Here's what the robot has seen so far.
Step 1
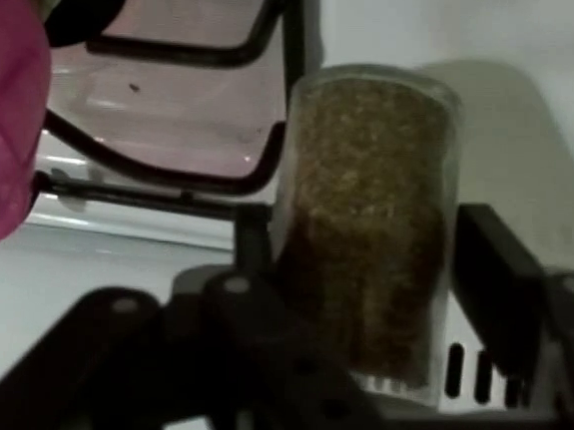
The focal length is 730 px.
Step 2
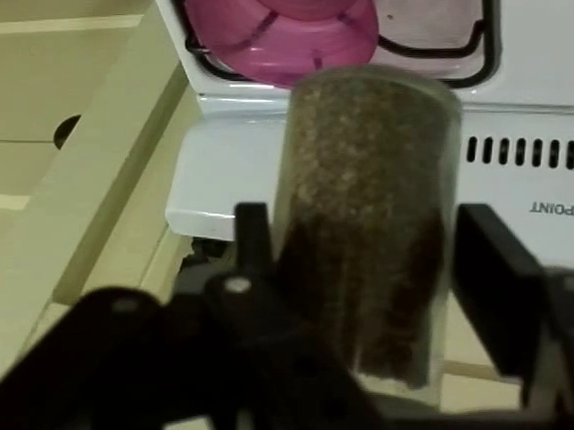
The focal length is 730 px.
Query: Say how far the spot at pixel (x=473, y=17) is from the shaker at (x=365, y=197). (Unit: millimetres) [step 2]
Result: 402
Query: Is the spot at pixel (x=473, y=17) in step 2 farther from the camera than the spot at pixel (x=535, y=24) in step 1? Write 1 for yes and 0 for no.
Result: 1
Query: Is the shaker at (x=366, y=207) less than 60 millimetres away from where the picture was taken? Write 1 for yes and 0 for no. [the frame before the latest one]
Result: 0
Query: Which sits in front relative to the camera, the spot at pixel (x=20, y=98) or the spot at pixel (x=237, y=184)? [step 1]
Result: spot at pixel (x=20, y=98)
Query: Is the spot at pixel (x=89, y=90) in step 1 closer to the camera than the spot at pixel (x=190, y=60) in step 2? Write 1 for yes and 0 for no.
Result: 1
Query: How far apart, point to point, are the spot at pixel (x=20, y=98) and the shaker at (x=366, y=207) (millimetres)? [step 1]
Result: 85
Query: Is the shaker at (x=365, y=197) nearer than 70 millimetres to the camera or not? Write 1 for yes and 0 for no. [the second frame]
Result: 0
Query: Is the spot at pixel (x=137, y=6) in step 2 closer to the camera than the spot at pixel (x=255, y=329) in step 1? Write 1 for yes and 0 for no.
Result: 0
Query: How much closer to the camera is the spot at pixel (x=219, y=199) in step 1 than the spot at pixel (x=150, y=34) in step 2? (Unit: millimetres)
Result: 546
